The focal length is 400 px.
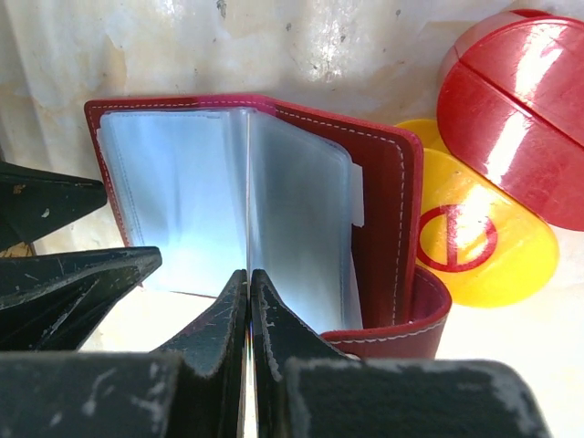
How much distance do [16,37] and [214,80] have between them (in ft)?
0.33

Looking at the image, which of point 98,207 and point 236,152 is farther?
point 98,207

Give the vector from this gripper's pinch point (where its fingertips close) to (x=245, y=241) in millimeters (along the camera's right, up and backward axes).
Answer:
(-5, 12, -26)

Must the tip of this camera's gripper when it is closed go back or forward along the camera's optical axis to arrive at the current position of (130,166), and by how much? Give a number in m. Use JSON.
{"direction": "forward", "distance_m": 0.022}

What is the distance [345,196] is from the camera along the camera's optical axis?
126mm

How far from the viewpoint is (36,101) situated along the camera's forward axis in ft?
0.60

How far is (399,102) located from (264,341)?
9.6cm

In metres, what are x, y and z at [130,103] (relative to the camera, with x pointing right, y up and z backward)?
(-0.068, 0.049, -0.162)

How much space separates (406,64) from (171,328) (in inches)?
7.70

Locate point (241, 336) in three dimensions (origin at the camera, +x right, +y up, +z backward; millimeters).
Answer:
(-12, -27, -89)

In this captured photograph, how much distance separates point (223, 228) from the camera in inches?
6.88

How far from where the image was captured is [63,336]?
0.478ft

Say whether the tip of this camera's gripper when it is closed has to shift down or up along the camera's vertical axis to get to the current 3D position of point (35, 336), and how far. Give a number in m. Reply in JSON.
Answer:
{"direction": "down", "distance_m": 0.020}

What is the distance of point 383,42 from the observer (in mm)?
130

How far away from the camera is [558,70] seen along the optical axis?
3.76 inches

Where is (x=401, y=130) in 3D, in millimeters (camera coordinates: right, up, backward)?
(30, 24, -111)

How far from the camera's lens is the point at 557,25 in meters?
0.09

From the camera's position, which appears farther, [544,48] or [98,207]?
[98,207]

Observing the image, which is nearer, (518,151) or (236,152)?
(518,151)

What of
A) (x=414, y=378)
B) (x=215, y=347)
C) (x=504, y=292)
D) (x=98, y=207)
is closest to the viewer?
(x=414, y=378)

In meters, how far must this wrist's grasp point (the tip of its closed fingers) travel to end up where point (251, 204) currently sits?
0.03

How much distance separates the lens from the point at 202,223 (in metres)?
0.18

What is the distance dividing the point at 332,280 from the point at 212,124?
0.245ft

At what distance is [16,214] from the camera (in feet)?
0.53

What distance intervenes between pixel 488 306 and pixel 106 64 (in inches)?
6.83

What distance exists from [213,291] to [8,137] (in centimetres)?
13.9

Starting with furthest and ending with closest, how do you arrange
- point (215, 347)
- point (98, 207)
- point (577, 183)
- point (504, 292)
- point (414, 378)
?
point (98, 207) → point (504, 292) → point (577, 183) → point (215, 347) → point (414, 378)
